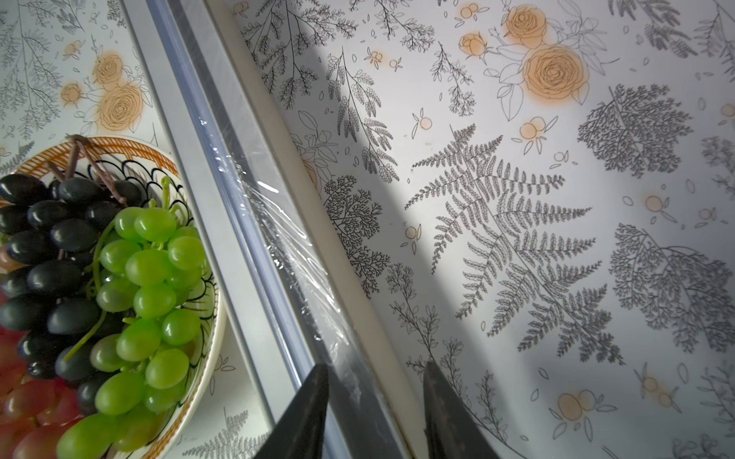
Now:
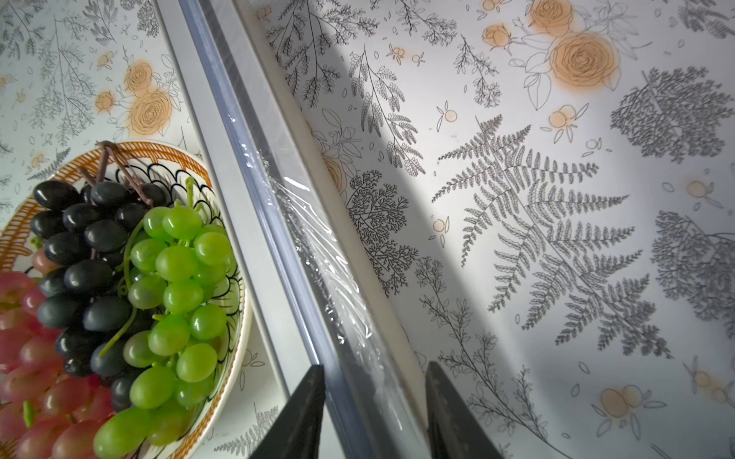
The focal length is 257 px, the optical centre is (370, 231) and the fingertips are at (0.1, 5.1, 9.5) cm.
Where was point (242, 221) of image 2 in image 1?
[215, 225]
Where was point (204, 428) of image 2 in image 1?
[173, 434]
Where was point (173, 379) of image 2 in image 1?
[142, 384]
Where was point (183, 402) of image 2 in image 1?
[152, 408]
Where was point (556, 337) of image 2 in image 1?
[519, 344]
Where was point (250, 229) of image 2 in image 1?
[223, 233]
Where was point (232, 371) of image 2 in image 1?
[204, 376]
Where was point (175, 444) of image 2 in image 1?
[142, 450]
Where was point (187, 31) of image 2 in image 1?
[153, 28]
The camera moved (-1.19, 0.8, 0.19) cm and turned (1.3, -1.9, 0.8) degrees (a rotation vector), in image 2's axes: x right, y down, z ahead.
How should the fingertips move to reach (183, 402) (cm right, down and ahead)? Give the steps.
In image 1: (152, 408)
Lens distortion: small
With the camera's turn undone = (152, 408) rotated by (-1.3, 1.9, -0.8) degrees = (165, 415)
Parallax in x = 165 − 183 = -18 px
Pixels from centre = 165 − 370 = -205 px
Depth = (focal length × move right − pixels from centre × move ahead) / parallax = (257 × (-1.19) − (-205) × 0.19) / (-18) = (-305.83 − (-38.95)) / (-18) = -266.88 / (-18) = 14.8 cm
Right of the camera ≈ -10.9 cm
Down from the camera ≈ 9.2 cm
Offset = (right, down, depth) − fingertips = (-10.9, 9.2, 14.8) − (0.1, 5.1, 9.5) = (-11.0, 4.1, 5.3) cm
Would the fingertips close on that exact spot? no
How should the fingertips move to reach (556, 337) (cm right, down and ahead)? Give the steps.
In image 1: (519, 344)
Lens distortion: small
With the camera's turn undone = (519, 344) rotated by (-1.3, 1.9, -0.8) degrees = (534, 351)
Parallax in x = 534 − 556 = -22 px
Pixels from centre = 534 − 370 = 164 px
Depth = (focal length × move right − pixels from centre × move ahead) / parallax = (257 × (-1.19) − 164 × 0.19) / (-22) = (-305.83 − 31.16) / (-22) = -336.99 / (-22) = 15.3 cm
Right of the camera ≈ 11.0 cm
Down from the camera ≈ 5.9 cm
Offset = (right, down, depth) − fingertips = (11.0, 5.9, 15.3) − (0.1, 5.1, 9.5) = (10.9, 0.8, 5.8) cm
Would the fingertips close on that exact spot? no
